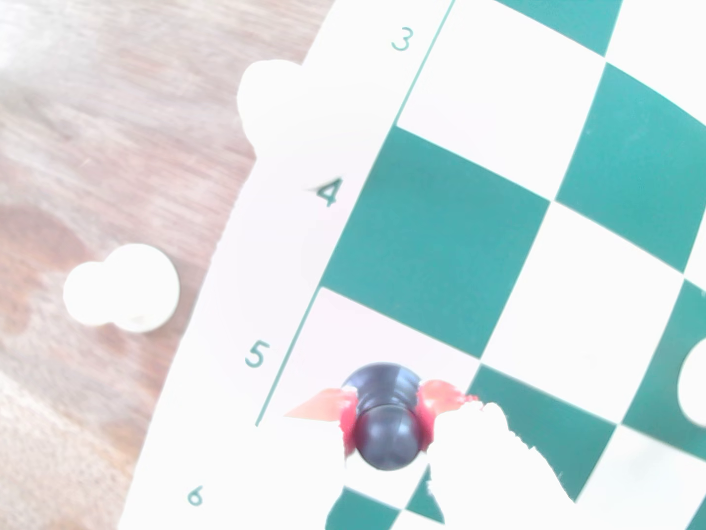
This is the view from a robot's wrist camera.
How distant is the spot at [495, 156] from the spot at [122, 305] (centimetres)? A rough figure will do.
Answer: approx 8 cm
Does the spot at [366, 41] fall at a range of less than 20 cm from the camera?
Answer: yes
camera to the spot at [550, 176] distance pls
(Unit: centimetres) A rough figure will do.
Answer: 12 cm from the camera.
